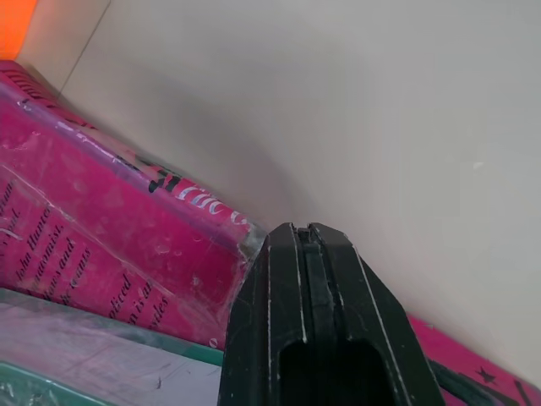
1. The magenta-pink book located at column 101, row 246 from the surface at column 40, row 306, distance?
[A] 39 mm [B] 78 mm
A
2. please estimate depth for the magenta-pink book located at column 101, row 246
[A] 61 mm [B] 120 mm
B
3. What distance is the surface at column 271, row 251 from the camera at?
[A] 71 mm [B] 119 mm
A
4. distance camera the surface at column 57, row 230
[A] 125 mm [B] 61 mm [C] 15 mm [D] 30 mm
A
